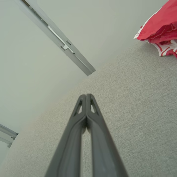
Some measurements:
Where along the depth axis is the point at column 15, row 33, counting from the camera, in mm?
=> About 682 mm
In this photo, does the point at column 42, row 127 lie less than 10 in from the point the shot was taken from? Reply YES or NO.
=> NO
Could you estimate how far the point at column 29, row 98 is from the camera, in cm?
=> About 95.9 cm
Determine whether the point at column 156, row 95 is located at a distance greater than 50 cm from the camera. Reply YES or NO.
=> NO
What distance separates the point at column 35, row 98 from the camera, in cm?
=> About 95.9 cm
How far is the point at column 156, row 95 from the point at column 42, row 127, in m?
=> About 0.399 m
